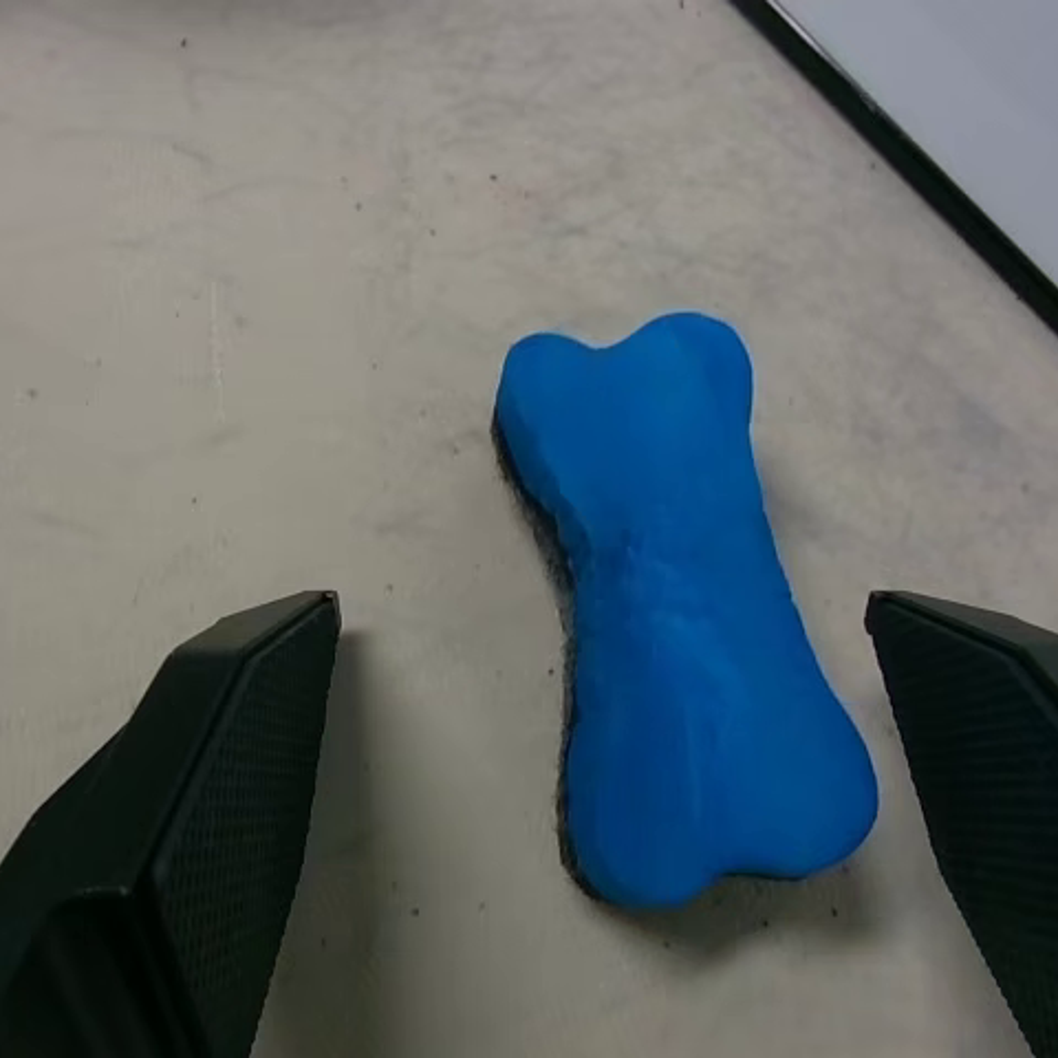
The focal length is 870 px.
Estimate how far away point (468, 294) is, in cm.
14.1
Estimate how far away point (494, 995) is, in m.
0.095
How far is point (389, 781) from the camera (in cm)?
10.4
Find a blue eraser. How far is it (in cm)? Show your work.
Pixel: (679, 609)
Opposite edges: (639, 330), (729, 873)
Apparent size = sqrt((729 - 639)**2 + (873 - 330)**2) = 550 px
Real size ~ 7.0 cm
Depth = focal length * real size / apparent size = 870 * 7.0 / 550 = 11.1 cm
